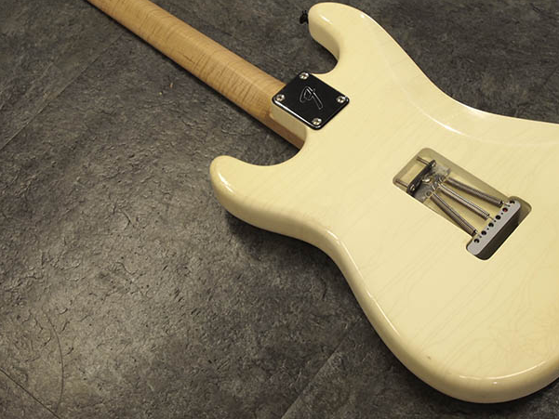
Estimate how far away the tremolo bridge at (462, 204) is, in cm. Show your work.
Edge pixels: (415, 155), (509, 236)
Physical size ~ 12.0 cm
Apparent size = sqrt((509 - 415)**2 + (236 - 155)**2) = 124 px
Focal length ~ 1070 px
Distance = focal length * physical size / apparent size = 1070 * 12.0 / 124 = 103.5 cm
